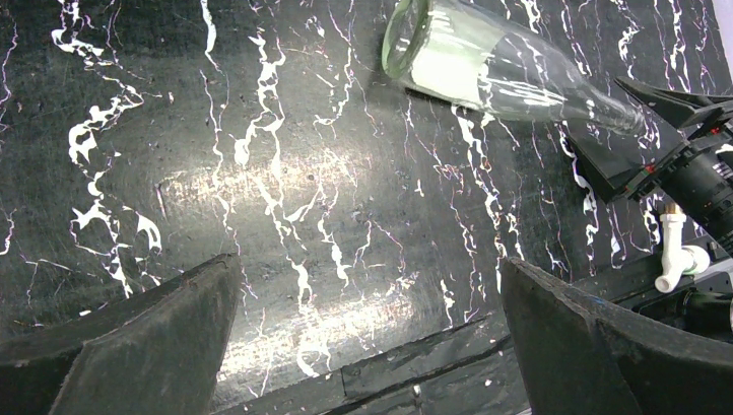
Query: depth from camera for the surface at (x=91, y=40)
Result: 31.1 cm
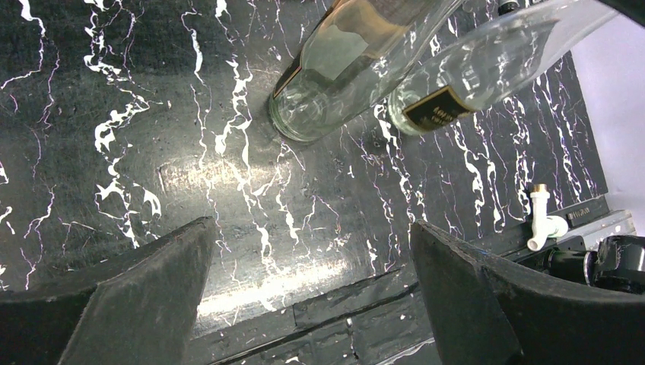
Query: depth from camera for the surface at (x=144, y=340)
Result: 8.7 cm
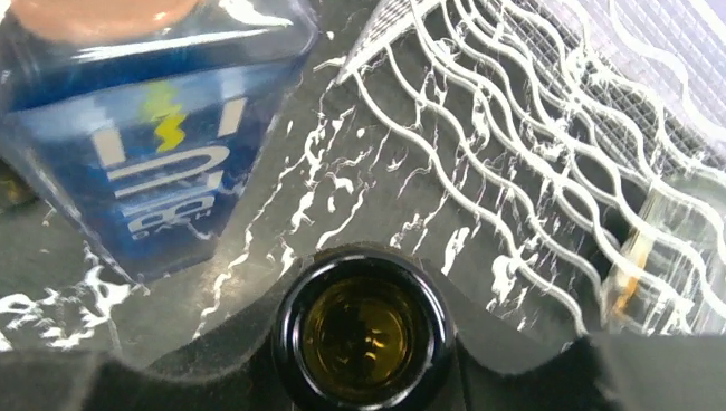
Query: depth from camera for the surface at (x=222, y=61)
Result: 8.7 cm
